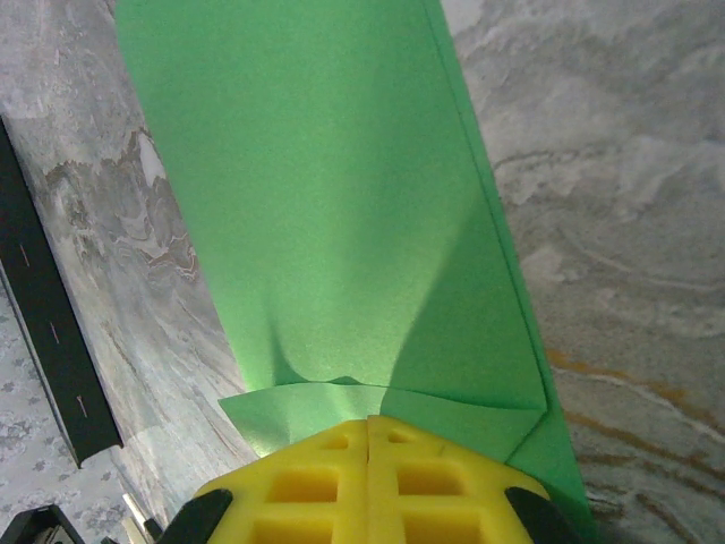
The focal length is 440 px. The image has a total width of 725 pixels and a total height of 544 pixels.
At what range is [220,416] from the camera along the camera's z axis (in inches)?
6.95

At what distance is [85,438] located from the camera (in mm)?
444

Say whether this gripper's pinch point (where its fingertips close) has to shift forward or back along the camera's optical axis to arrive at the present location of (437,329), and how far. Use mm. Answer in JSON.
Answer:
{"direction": "back", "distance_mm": 21}

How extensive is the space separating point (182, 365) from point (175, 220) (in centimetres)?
7.7

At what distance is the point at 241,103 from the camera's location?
0.096 metres

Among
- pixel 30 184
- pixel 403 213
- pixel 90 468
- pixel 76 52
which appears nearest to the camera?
pixel 403 213

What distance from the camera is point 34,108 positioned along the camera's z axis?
0.283 meters

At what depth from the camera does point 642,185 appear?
4.5 centimetres

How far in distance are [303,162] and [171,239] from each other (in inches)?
3.63

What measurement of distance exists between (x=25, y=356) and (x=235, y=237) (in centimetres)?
63.5

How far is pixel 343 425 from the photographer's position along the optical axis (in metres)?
0.086

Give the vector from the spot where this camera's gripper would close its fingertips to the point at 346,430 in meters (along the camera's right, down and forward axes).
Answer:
(-0.004, -0.006, -0.010)

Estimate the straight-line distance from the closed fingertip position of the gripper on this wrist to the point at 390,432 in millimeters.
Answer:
13

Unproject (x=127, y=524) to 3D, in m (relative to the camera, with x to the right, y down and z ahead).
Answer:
(-0.336, 0.358, 0.622)

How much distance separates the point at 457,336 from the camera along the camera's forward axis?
7.0 centimetres

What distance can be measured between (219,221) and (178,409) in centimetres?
14.8

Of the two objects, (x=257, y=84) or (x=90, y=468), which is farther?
(x=90, y=468)

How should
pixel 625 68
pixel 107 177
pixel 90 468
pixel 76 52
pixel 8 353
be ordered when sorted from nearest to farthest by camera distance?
pixel 625 68 → pixel 76 52 → pixel 107 177 → pixel 8 353 → pixel 90 468

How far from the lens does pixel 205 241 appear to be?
13.3 cm

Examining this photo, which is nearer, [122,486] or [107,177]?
[107,177]

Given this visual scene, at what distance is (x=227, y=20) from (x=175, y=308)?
12.1cm

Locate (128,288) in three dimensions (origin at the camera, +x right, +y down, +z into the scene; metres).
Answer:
(-0.124, 0.008, 0.232)

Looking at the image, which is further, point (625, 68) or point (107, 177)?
point (107, 177)

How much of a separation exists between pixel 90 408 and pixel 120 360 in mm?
182

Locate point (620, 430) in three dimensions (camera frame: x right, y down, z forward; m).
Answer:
(0.032, 0.019, 0.054)

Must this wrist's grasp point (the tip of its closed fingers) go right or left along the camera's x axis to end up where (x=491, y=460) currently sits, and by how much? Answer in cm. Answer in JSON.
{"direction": "right", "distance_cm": 1.9}

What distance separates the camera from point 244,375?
0.142 m
